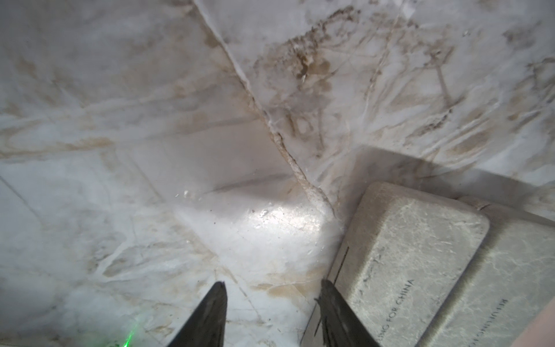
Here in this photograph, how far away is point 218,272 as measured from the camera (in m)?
0.14

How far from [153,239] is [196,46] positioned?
0.12 m

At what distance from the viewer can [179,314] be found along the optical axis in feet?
0.50

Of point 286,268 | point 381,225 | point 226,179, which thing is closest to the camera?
point 381,225

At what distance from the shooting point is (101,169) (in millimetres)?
116

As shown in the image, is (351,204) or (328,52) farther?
(351,204)

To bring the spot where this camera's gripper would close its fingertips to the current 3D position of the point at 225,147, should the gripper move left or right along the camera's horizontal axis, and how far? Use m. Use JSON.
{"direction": "left", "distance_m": 0.029}

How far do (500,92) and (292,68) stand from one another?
126 millimetres

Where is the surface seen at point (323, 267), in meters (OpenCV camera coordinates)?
(0.038, 0.062, 0.148)

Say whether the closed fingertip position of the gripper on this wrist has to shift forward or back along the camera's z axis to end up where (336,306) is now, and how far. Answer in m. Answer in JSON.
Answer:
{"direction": "back", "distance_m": 0.021}

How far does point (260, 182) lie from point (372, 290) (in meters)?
0.09

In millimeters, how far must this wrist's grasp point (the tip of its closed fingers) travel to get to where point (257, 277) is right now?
56

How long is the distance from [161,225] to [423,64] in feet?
0.60

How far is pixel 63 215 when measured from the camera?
12.3 centimetres

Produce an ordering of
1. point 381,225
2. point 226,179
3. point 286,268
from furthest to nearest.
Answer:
point 286,268
point 226,179
point 381,225

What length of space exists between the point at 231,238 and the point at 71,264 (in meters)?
0.11

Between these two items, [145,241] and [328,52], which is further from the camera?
[145,241]

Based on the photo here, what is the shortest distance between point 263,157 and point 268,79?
0.134 feet

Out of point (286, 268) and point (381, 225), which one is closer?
point (381, 225)

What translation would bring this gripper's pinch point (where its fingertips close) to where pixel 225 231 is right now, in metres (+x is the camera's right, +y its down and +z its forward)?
(-0.033, -0.018, 0.038)

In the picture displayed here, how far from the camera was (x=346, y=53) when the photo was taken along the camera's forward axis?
0.345 ft

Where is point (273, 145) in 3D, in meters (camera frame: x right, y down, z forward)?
(0.000, -0.019, 0.118)

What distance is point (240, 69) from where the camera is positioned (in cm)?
10.4

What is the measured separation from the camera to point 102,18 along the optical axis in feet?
0.31

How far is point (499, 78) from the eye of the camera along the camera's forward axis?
4.49 inches

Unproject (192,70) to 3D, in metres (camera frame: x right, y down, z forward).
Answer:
(-0.043, -0.055, 0.103)

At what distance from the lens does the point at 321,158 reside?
0.12 m
